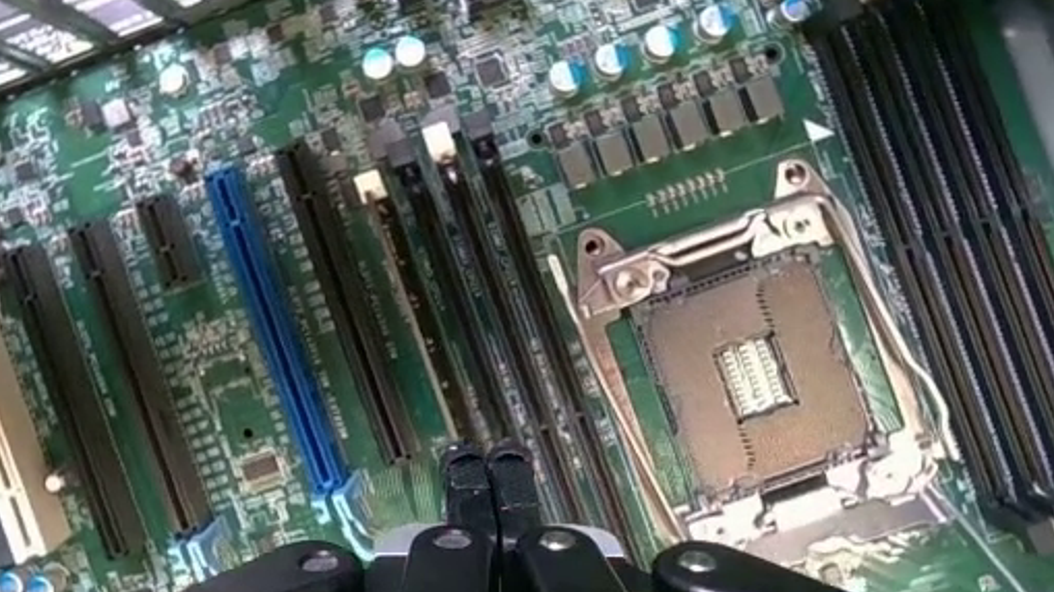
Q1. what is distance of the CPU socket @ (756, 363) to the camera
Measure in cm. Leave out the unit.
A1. 21.6

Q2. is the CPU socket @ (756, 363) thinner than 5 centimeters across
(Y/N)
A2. N

